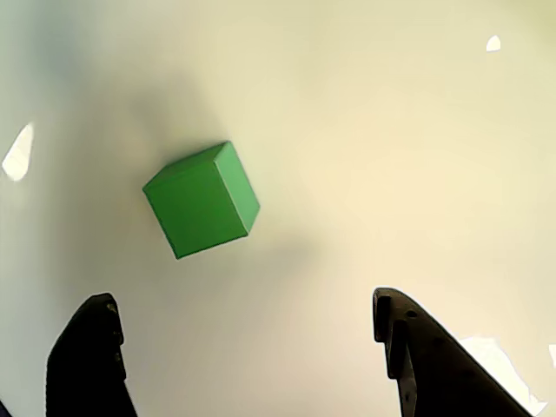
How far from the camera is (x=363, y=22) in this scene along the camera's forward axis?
0.117 m

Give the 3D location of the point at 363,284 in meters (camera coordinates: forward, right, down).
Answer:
(0.144, 0.015, 0.024)

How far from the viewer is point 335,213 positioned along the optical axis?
136mm

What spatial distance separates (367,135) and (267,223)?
3.8cm

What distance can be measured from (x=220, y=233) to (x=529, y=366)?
12.5 centimetres

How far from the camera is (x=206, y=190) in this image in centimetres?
10.9

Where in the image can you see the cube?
[202, 200]

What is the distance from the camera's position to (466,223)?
0.135m

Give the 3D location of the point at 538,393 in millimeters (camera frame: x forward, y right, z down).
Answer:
(160, 92, 77)

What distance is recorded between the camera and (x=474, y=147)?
12.7 centimetres

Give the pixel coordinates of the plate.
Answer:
[407,156]

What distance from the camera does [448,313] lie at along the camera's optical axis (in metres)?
0.147

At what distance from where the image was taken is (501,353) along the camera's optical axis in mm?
152

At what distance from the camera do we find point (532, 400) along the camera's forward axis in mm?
161
